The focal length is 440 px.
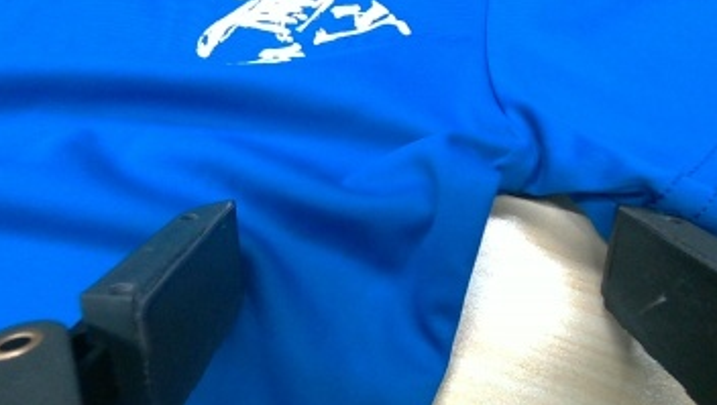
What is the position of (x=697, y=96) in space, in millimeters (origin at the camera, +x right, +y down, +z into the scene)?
(81, -25, 100)

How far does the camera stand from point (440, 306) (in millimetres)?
85

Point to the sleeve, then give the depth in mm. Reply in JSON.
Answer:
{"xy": [665, 82], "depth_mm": 104}

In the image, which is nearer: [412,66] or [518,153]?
[518,153]

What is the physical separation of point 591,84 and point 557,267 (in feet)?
0.15

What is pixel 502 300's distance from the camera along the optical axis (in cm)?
10.1

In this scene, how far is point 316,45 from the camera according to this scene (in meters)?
0.12

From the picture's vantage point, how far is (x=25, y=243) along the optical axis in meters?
0.10

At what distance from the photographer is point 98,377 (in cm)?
6.0

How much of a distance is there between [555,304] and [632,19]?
8.2 cm

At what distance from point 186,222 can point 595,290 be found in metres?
0.09

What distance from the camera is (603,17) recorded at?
0.12 m

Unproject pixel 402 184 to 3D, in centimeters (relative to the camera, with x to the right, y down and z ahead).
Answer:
(1.0, -0.4, 9.4)

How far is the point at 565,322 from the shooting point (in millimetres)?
98

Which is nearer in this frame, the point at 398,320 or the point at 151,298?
the point at 151,298

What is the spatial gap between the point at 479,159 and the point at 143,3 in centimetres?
12.1

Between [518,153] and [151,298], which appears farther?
[518,153]

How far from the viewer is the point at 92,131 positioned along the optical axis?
0.11m
